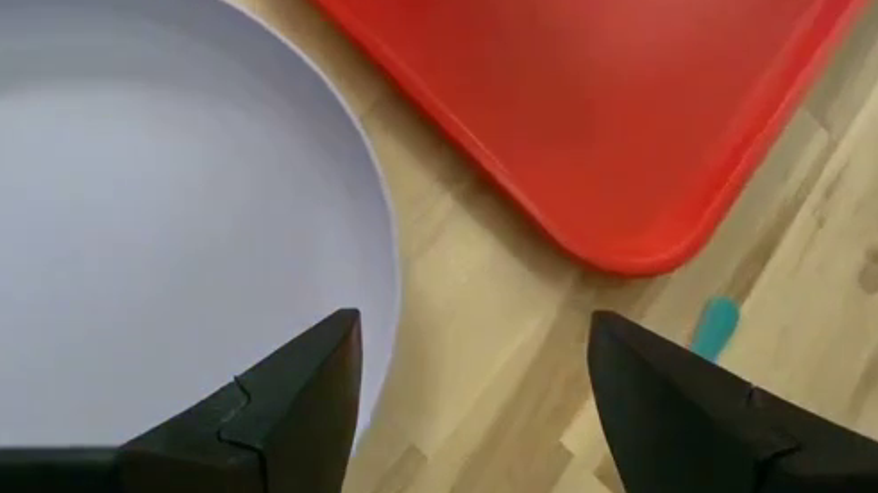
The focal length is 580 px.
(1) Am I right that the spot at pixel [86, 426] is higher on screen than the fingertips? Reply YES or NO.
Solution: NO.
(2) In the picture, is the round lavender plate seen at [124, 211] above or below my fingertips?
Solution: In the picture, the round lavender plate seen at [124, 211] is above the fingertips.
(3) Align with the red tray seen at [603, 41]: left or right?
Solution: I'd say right.
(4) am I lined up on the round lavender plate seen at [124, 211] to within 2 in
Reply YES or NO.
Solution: NO
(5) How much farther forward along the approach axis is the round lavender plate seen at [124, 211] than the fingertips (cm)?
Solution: 13.3 cm forward.
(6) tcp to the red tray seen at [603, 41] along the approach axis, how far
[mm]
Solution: Roughly 259 mm ahead of the tips.
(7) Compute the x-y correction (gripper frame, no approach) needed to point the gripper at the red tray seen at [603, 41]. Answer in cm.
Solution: Go 8.9 cm right and 5.0 cm up.
